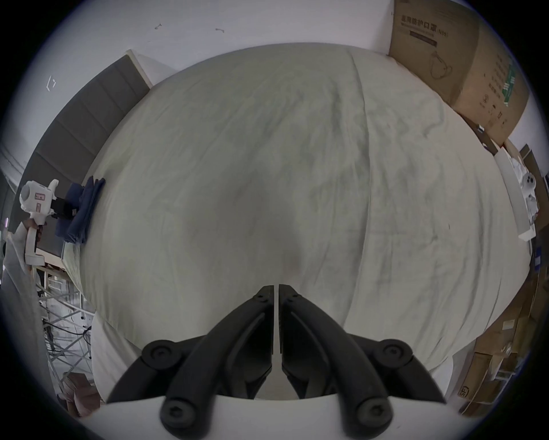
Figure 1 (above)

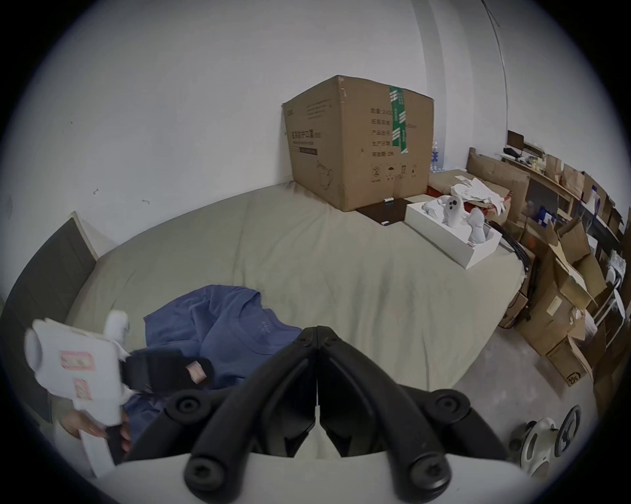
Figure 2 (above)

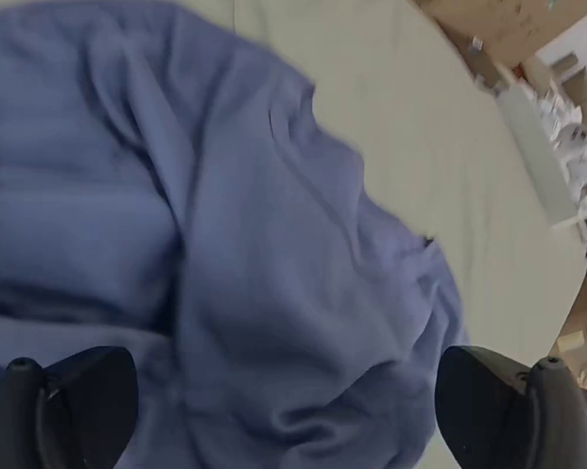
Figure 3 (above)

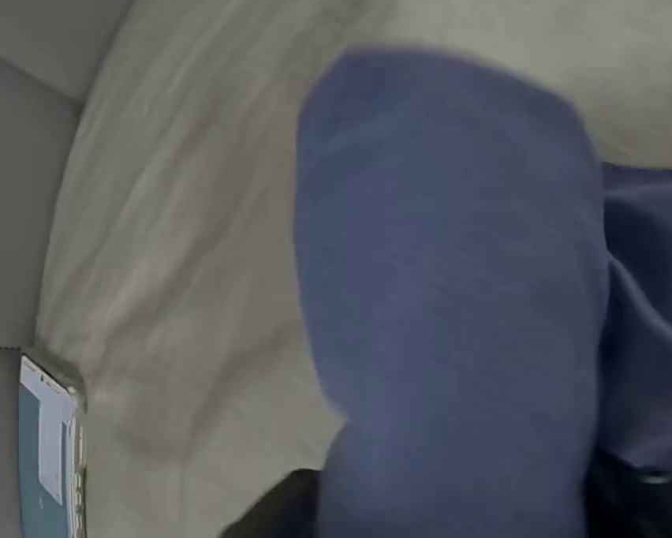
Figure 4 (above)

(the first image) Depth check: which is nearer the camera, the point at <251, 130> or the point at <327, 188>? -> The point at <327, 188>.
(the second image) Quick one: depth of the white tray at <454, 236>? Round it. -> Roughly 41 cm.
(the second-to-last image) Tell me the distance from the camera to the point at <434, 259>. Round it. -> Roughly 25 cm.
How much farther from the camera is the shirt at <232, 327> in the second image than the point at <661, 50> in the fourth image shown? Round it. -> 18 cm.
